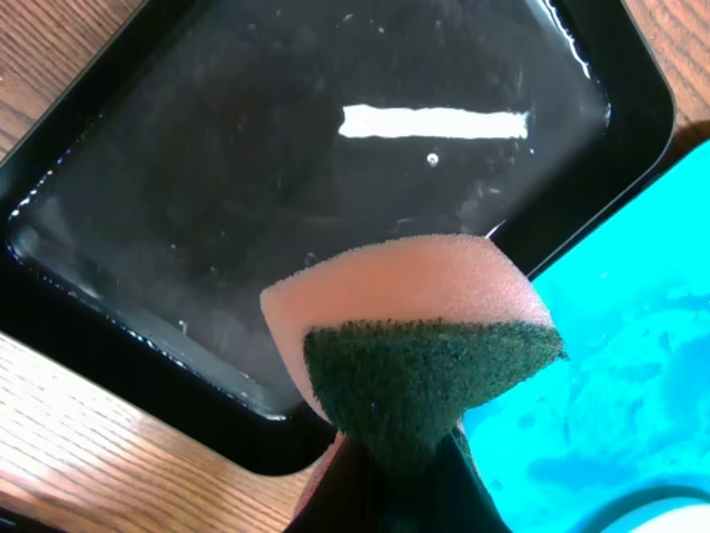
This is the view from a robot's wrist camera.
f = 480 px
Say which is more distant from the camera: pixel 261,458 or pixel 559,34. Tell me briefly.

Pixel 261,458, I'd say.

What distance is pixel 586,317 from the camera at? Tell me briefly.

Approximately 28.6 cm.

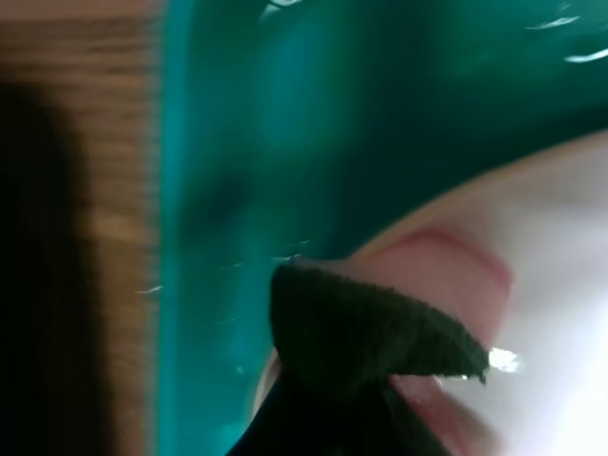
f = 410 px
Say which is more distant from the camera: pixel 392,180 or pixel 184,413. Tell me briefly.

Pixel 184,413, I'd say.

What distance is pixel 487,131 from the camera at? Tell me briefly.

Approximately 7.6 cm.

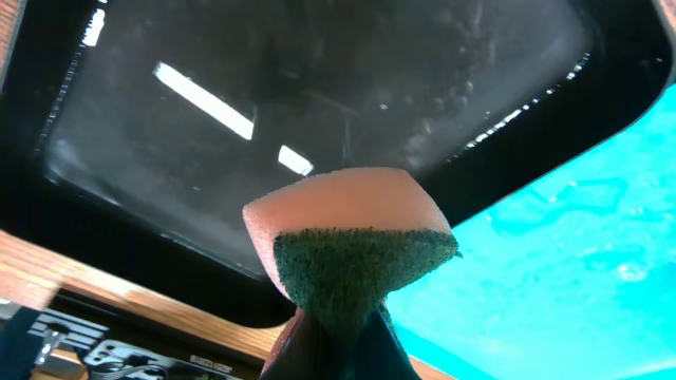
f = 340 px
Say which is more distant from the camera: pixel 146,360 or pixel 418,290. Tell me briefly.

Pixel 146,360, I'd say.

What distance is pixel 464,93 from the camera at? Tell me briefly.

Approximately 16.5 cm.

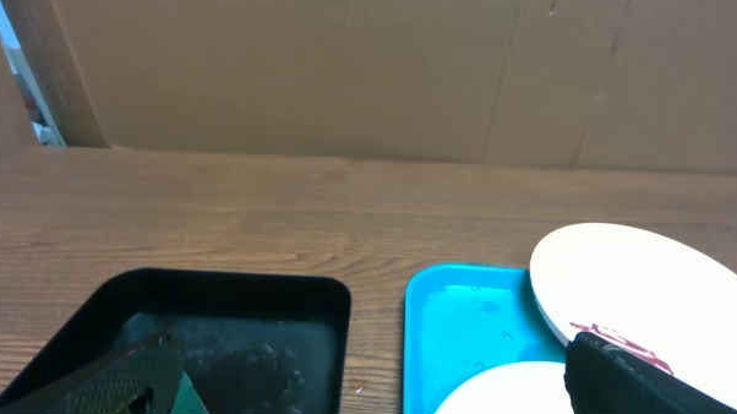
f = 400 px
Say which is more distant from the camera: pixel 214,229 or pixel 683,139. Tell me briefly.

Pixel 683,139, I'd say.

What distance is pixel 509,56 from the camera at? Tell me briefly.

Approximately 53.0 cm.

